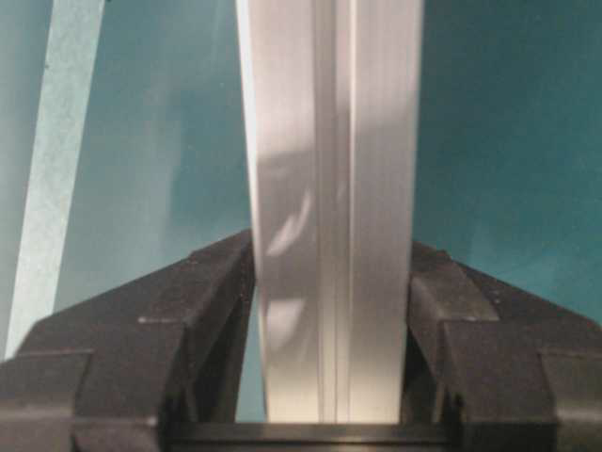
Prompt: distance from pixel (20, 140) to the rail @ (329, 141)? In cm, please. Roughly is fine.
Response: approximately 9 cm

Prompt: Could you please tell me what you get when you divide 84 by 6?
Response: Dividing 84 by 6 gives 14.

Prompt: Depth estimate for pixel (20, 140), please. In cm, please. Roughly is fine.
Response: approximately 16 cm

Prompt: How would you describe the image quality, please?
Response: Somewhat blurry and soft.

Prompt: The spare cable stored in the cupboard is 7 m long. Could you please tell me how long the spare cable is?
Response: 7 m

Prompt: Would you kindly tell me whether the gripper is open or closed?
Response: The gripper's fingers are apart, with the metal bar between them.

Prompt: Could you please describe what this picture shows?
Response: A long, silvery metal bar with a groove along its length stands between two dark gripper fingers, above a teal surface with a pale strip on the left.

